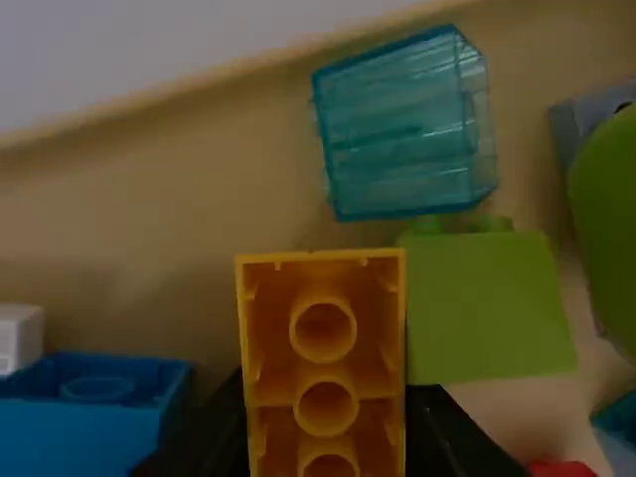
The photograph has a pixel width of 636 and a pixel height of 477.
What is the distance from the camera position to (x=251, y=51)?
0.294 feet

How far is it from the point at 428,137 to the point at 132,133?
6.5 cm

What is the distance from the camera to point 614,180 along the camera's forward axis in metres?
0.072

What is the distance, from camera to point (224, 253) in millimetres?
94

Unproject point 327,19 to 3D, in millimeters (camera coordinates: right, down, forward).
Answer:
(0, -53, 91)

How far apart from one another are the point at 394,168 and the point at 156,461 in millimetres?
66

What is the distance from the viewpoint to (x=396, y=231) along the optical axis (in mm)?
100

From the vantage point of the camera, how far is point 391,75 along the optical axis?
0.078 m

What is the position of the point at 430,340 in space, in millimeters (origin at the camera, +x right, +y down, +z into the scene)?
(20, 19, 74)

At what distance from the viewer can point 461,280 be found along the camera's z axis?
3.12 inches

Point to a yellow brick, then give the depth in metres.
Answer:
[325,363], 0.073 metres

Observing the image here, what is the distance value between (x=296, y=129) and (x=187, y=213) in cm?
3.3

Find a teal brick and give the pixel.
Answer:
(402, 130)

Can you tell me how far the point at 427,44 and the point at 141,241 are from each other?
7.6cm

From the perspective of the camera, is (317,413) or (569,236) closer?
(317,413)

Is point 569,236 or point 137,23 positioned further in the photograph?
point 569,236

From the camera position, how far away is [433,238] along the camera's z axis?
0.275 feet

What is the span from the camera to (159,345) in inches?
3.74
